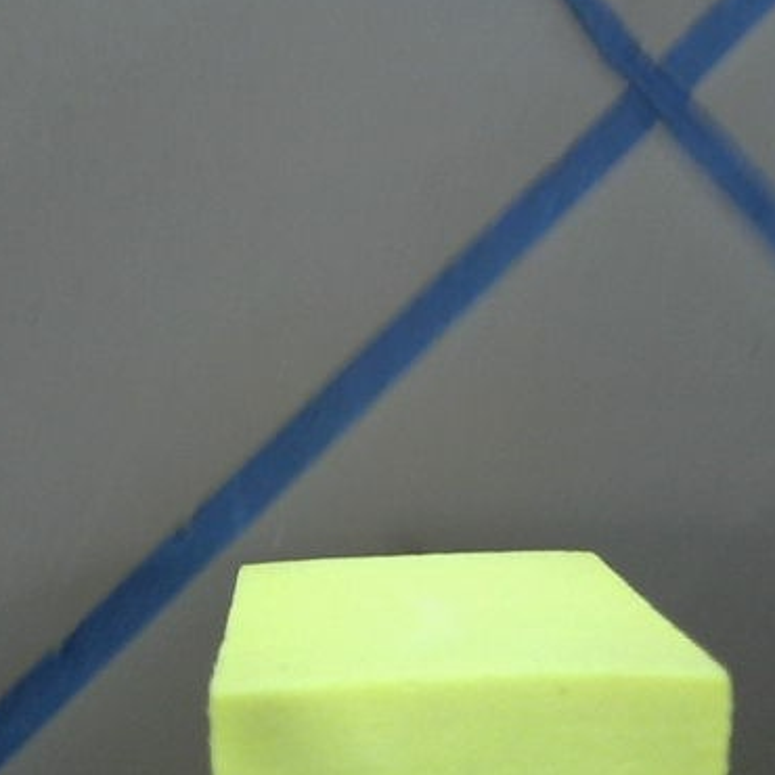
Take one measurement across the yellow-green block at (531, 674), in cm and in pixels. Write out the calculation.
Real size ~ 6.9 cm
Endpoints: (214, 674), (725, 674)
Apparent size = 725 - 214 = 511 px
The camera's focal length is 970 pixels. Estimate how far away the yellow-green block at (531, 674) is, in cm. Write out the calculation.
Depth = focal length * real size / apparent size = 970 * 6.9 / 511 = 13.1 cm
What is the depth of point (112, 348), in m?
0.196
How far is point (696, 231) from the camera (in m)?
0.211
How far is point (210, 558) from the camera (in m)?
0.195
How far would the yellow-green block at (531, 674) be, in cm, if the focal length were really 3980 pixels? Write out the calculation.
Depth = focal length * real size / apparent size = 3980 * 6.9 / 511 = 53.7 cm
